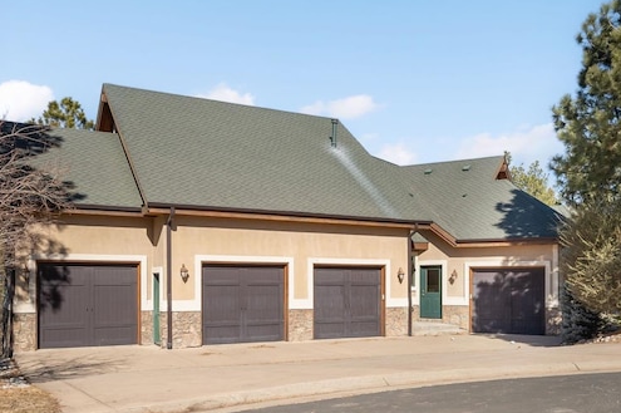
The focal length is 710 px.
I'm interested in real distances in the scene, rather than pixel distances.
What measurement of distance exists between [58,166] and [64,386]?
8.79 metres

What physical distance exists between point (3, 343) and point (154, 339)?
3810 millimetres

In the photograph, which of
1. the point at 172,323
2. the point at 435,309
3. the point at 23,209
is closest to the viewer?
the point at 23,209

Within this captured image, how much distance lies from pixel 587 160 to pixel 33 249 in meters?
16.0

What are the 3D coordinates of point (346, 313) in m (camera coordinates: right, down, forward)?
(1.12, 3.27, 21.64)

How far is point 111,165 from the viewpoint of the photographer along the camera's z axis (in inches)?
805

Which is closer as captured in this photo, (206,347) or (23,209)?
(23,209)

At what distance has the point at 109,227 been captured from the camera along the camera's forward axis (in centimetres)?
1906

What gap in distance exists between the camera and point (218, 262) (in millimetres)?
19383

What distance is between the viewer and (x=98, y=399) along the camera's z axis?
1047 cm

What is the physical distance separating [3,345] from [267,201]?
787cm

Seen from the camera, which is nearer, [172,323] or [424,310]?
[172,323]

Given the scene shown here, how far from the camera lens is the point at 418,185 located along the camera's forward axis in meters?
29.7

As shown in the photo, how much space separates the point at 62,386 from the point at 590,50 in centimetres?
1864

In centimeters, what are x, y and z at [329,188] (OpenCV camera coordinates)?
(59, -55, 2228)

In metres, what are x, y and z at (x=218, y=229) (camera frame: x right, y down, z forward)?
(-2.52, 0.62, 19.40)

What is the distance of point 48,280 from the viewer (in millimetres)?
18270

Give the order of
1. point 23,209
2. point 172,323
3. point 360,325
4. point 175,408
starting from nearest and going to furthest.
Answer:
1. point 175,408
2. point 23,209
3. point 172,323
4. point 360,325

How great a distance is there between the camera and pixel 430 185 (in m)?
29.3

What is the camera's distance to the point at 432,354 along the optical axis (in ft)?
54.3

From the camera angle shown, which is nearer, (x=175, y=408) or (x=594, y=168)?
(x=175, y=408)

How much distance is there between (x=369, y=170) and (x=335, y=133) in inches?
77.1

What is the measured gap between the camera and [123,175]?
66.2 ft
